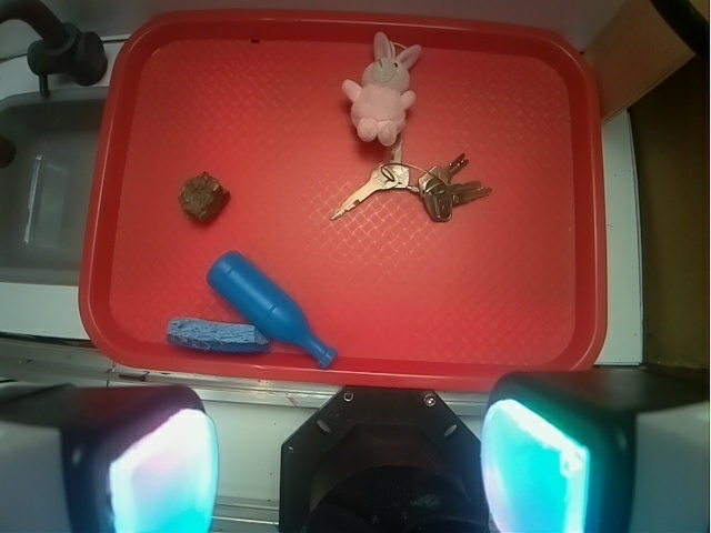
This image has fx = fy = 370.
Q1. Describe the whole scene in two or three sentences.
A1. A red tray holds a small pink plush rabbit attached to a bunch of keys, a brown rough lump, a blue bottle-shaped object and a rough blue stick-like piece. Part of a grey sink and a dark tap can be seen on the left, with a wooden surface on the right. Two gripper fingers with glowing, bright cyan and whitish faces reach in from the bottom.

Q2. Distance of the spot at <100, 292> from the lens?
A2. 0.294m

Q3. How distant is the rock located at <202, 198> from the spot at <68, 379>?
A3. 0.192m

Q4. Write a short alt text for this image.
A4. A robot gripper faces a red tray of small items, including a plush rabbit keyring and a blue bottle-shaped object.

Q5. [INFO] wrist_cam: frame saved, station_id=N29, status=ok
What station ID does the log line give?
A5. N29

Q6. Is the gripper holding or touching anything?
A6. No, nothing is between its fingers.

